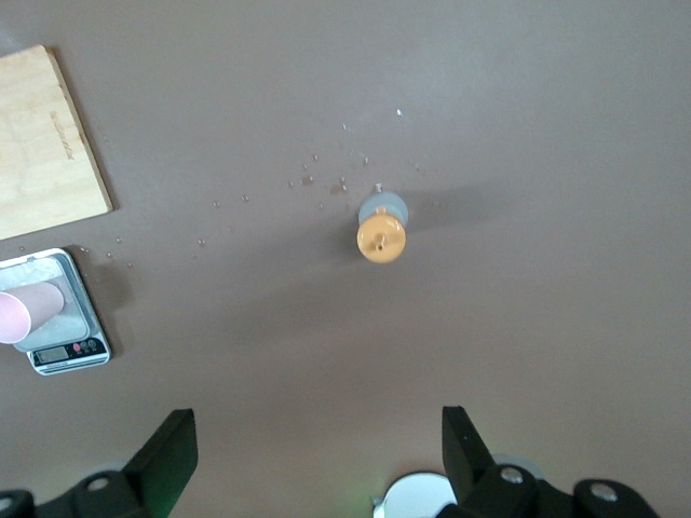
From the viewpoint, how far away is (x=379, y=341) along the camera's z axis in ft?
2.176

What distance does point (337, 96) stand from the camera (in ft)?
1.871

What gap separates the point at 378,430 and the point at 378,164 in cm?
44.0

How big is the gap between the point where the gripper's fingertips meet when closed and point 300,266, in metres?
0.485

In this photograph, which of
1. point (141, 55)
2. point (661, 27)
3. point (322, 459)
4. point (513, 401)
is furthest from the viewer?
point (322, 459)

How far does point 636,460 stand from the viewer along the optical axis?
677 mm

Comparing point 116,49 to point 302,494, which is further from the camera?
point 302,494

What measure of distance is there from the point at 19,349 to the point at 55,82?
17.08 inches

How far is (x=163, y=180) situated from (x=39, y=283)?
0.836ft

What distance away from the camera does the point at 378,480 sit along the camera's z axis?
2.414 ft

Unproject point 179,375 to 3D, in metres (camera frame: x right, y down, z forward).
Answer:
(-0.290, 0.197, 0.716)

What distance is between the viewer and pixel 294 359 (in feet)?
2.254

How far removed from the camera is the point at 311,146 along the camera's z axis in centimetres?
59.2

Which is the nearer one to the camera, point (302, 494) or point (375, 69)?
point (375, 69)

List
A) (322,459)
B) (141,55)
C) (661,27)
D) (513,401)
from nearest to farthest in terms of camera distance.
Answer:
(661,27) < (141,55) < (513,401) < (322,459)

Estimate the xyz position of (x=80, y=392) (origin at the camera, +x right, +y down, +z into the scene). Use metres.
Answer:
(-0.482, 0.237, 0.746)

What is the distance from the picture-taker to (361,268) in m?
0.633

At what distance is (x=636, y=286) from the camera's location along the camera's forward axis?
60.1cm

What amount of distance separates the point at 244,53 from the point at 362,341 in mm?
454

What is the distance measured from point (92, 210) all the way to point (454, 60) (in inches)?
22.33

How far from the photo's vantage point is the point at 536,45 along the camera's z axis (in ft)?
1.739

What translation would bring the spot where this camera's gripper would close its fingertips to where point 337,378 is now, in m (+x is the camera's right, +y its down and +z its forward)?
(-0.007, 0.134, 0.524)

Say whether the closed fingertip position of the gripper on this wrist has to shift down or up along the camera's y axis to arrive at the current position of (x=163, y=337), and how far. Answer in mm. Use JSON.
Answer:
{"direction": "down", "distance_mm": 69}

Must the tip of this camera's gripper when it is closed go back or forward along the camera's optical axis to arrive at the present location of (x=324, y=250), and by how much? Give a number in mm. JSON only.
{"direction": "forward", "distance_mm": 468}

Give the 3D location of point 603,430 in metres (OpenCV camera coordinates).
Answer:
(0.412, 0.274, 0.669)

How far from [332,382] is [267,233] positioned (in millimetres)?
268

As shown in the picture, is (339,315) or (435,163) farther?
(339,315)
